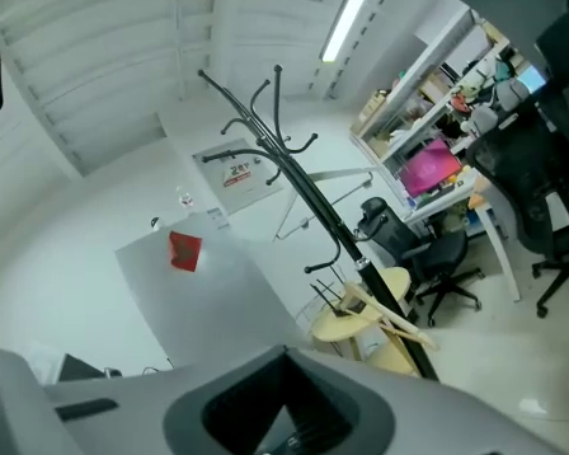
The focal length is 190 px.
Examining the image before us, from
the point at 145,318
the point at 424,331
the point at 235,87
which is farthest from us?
the point at 235,87

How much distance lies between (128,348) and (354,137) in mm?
3011

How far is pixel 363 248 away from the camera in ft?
4.878

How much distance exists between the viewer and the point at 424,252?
4.453 feet

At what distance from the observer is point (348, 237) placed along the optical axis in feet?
1.667

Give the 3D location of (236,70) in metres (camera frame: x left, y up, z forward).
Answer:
(0.484, 1.621, 1.663)

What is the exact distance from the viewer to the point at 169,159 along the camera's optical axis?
4.895 ft

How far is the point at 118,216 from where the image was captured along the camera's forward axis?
1191 mm

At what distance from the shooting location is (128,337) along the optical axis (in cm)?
90.3

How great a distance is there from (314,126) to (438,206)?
1617mm

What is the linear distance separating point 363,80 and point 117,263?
135.98 inches

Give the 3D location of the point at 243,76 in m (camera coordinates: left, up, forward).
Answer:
(0.441, 1.633, 1.782)

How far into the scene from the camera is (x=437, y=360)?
86.6 centimetres

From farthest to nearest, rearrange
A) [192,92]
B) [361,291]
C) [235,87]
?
[235,87], [192,92], [361,291]

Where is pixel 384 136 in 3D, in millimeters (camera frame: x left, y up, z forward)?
(-1226, 1144, 2129)

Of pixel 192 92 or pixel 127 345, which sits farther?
pixel 192 92

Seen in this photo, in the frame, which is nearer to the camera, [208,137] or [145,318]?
[145,318]

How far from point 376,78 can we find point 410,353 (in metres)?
3.290

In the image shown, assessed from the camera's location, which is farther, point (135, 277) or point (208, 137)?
point (208, 137)

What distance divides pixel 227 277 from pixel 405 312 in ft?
4.902

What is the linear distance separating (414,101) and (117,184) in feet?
10.978

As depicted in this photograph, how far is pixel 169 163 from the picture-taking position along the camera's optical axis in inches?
58.11

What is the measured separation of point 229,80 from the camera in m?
1.728
